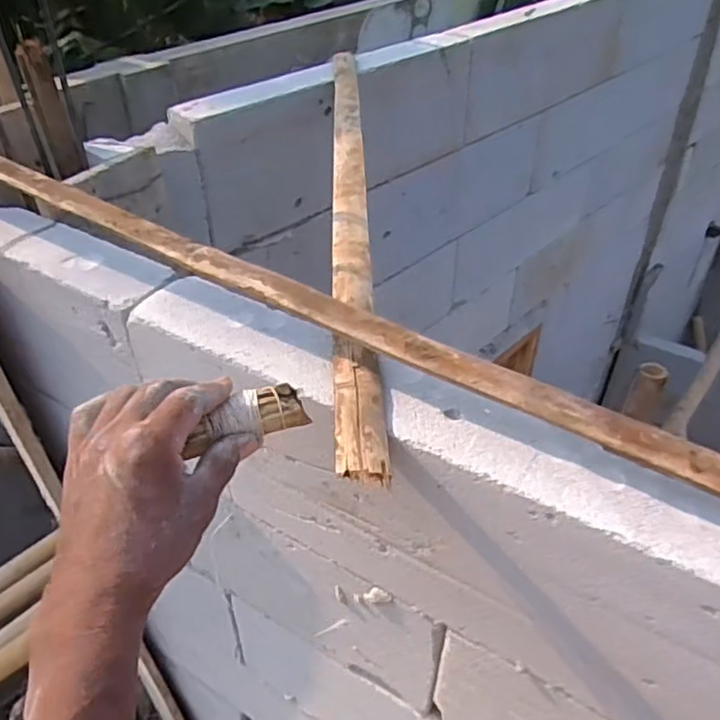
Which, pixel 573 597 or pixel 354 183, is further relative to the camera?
pixel 354 183

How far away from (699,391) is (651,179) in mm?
842

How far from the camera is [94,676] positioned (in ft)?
0.981

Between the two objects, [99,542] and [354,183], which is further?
[354,183]

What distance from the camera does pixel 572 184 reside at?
74.25 inches

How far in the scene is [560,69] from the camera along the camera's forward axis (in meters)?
1.514

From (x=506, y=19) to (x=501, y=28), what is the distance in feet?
0.284

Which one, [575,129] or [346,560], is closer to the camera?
[346,560]

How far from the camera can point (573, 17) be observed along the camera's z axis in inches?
57.22

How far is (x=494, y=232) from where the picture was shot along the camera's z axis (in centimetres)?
164.1

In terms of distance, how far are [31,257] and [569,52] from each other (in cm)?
136.2

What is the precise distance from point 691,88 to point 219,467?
8.528 feet

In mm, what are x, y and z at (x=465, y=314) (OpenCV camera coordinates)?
(276, -120, 1676)

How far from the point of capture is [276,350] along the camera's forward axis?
50.9 centimetres

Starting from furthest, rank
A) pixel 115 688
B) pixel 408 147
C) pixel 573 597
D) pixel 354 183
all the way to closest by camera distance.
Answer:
pixel 408 147 → pixel 354 183 → pixel 573 597 → pixel 115 688

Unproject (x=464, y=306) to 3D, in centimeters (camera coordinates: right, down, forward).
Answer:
(27.1, -13.8, 165.3)

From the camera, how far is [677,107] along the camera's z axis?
2.326 meters

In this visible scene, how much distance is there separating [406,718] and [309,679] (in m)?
0.165

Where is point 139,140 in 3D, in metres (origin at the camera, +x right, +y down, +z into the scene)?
(-0.295, -0.294, 0.856)

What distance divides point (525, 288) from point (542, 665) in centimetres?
159.6

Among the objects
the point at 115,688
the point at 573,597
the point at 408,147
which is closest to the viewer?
the point at 115,688

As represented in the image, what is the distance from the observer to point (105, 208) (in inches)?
22.44

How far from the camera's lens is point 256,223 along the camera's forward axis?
39.30 inches
